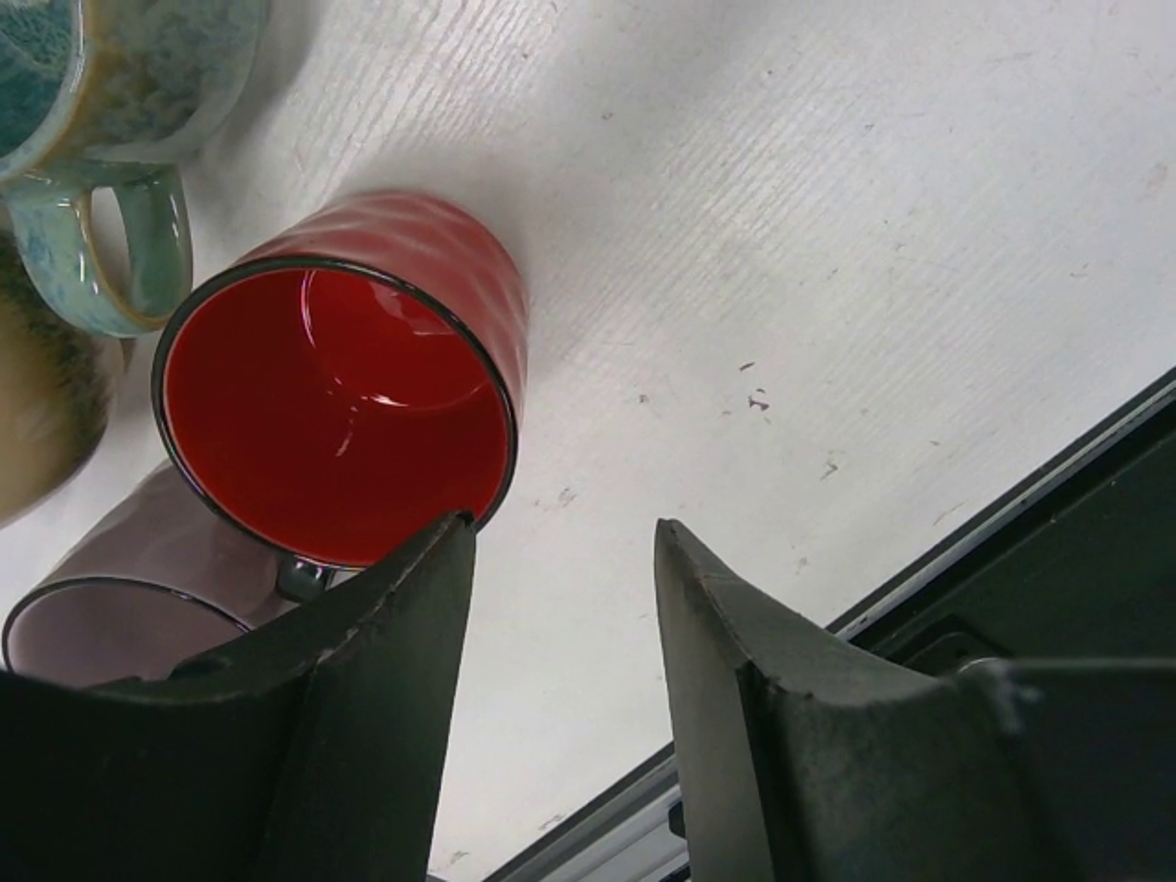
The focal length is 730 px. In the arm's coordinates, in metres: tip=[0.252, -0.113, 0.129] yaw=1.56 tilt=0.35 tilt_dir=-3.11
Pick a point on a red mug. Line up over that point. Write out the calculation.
Red mug: pixel (337, 381)
Where the gripper would land: (580, 324)
Error right in the image ≈ -0.086 m
Error up in the image ≈ -0.020 m
Image right, in the arm's axes = (cos(yaw), sin(yaw)) = (cos(1.56), sin(1.56)) = (0.011, 1.000)
Image up, in the arm's axes = (-sin(yaw), cos(yaw)) = (-1.000, 0.011)
Move = error right × image right + error up × image up = -0.086 × (0.011, 1.000) + (-0.020) × (-1.000, 0.011) = (0.019, -0.086) m
Goal = tip + move = (0.252, -0.113) + (0.019, -0.086) = (0.271, -0.199) m
Length of the move = √(0.019² + (-0.086)²) = 0.088 m
Already lined up (within 0.02 m)? 0.088 ≥ 0.02, so no
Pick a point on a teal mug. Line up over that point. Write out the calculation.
Teal mug: pixel (116, 87)
Where the gripper would land: (580, 324)
Error right in the image ≈ -0.090 m
Error up in the image ≈ 0.080 m
Image right, in the arm's axes = (cos(yaw), sin(yaw)) = (cos(1.56), sin(1.56)) = (0.011, 1.000)
Image up, in the arm's axes = (-sin(yaw), cos(yaw)) = (-1.000, 0.011)
Move = error right × image right + error up × image up = -0.090 × (0.011, 1.000) + 0.080 × (-1.000, 0.011) = (-0.081, -0.089) m
Goal = tip + move = (0.252, -0.113) + (-0.081, -0.089) = (0.171, -0.202) m
Length of the move = √((-0.081)² + (-0.089)²) = 0.120 m
Already lined up (within 0.02 m)? 0.120 ≥ 0.02, so no
